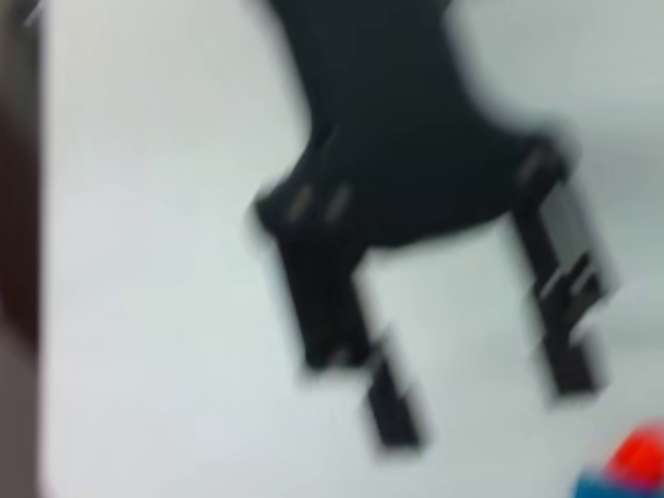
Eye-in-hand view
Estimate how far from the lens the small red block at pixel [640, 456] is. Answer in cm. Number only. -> 38.6
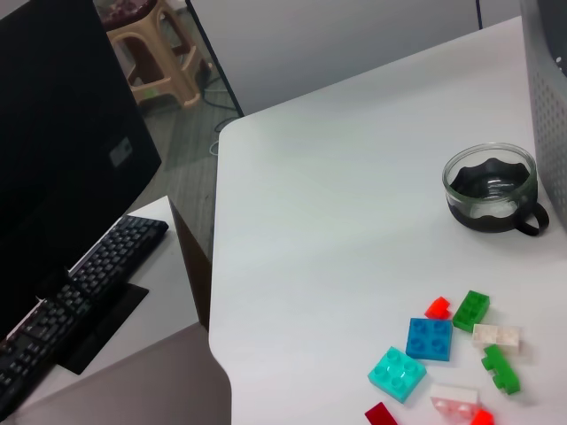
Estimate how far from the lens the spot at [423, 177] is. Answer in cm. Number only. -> 55.0
